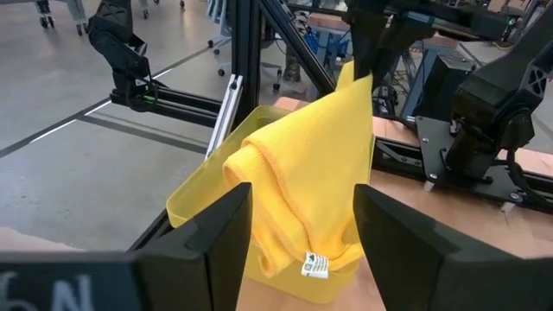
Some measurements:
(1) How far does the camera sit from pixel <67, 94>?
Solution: 7.2 ft
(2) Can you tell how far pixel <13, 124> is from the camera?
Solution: 5.9 ft
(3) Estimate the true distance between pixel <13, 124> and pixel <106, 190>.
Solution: 3.3 ft
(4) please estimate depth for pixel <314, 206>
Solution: 0.7 ft
